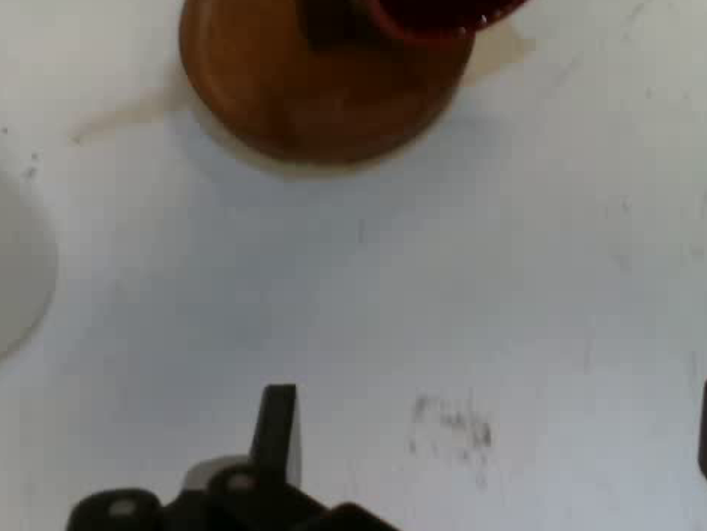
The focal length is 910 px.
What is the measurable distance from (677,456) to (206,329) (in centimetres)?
20.6

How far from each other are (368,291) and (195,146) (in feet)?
0.390

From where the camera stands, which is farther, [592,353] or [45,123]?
[45,123]

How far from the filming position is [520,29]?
0.455 meters

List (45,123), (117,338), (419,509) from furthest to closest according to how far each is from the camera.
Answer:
(45,123)
(117,338)
(419,509)

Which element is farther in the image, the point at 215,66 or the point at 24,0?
the point at 24,0

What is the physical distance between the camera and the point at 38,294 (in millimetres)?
425

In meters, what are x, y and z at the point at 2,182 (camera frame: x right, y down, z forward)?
(-0.159, -0.038, 0.410)

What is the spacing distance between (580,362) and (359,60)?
178 millimetres

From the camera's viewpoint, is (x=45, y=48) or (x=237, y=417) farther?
(x=45, y=48)

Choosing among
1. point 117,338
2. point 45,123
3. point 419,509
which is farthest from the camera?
point 45,123

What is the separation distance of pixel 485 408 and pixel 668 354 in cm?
7.9

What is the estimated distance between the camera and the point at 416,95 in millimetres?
433

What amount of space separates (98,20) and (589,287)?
0.294 m

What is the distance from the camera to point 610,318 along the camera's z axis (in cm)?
39.2

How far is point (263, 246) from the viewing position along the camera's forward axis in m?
0.425

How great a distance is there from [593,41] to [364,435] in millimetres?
223

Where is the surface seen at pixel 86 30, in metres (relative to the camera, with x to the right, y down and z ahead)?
(-0.144, -0.127, 0.487)

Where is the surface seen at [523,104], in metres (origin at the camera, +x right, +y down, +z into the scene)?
(0.081, -0.078, 0.438)

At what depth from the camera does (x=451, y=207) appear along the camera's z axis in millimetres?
421

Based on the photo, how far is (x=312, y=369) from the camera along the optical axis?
399 mm

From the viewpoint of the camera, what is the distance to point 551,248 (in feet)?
1.337

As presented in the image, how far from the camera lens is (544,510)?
0.365 m
